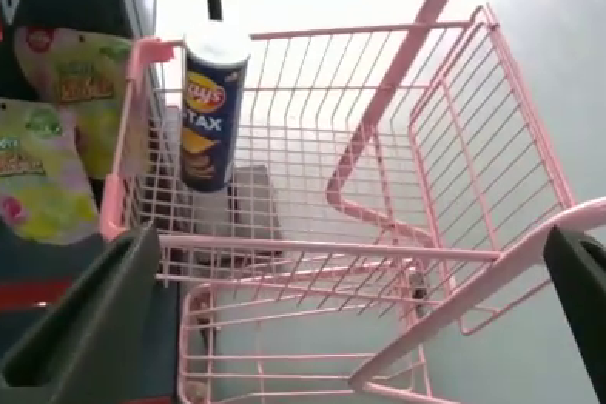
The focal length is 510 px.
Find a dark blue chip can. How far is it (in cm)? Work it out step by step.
Pixel: (212, 107)
Endpoints: (184, 102), (239, 110)
Apparent span = sqrt((239 - 184)**2 + (110 - 102)**2) = 56 px
Real span ~ 6.0 cm
Depth = focal length * real span / apparent span = 510 * 6.0 / 56 = 54.6 cm
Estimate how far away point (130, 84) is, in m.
0.589
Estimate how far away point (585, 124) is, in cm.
178.3
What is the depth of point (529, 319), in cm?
133.8
